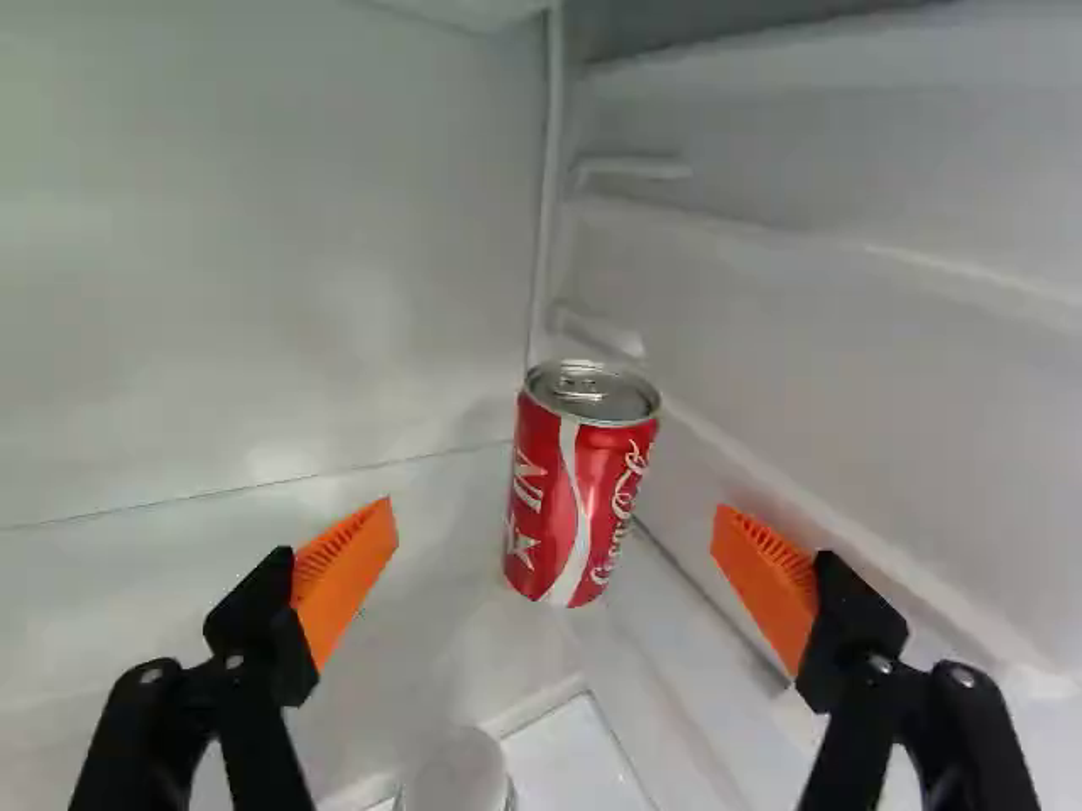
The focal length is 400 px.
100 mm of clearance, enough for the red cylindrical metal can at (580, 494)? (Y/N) Y
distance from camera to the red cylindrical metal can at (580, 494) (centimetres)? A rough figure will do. around 15 cm
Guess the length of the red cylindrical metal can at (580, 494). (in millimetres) around 107 mm
